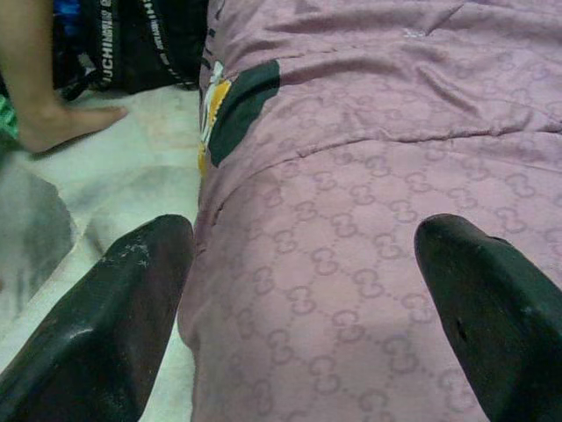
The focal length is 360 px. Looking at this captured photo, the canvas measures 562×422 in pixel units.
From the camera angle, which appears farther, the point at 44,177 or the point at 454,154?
the point at 44,177

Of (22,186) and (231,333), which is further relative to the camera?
(22,186)

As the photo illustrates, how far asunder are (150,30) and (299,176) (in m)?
0.844

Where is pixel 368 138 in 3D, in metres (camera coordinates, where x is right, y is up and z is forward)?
(0.055, 0.047, 0.232)

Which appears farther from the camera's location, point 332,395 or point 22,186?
point 22,186

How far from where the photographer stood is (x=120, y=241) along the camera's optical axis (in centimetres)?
7.7

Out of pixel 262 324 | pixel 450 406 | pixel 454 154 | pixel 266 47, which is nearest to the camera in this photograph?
pixel 450 406

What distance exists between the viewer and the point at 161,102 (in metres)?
0.950

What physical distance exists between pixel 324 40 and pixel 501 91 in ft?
0.502

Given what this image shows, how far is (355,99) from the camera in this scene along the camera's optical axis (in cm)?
26.4

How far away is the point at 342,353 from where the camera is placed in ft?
0.498

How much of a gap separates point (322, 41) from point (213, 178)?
0.510 feet

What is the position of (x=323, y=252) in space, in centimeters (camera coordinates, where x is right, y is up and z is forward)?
(2.0, -2.2, 18.2)

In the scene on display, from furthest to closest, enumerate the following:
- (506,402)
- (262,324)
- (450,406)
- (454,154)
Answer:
(454,154) → (262,324) → (450,406) → (506,402)

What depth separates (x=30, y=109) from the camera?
761 millimetres

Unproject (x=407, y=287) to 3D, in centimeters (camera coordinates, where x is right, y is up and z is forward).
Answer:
(5.7, -3.6, 16.4)

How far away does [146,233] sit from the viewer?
3.14 inches

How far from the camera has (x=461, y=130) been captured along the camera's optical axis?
22.9cm

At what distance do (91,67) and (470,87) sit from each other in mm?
1071

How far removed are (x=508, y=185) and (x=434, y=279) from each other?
137 mm

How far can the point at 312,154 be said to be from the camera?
230mm

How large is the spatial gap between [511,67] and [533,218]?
0.494 ft

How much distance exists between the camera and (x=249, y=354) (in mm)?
173
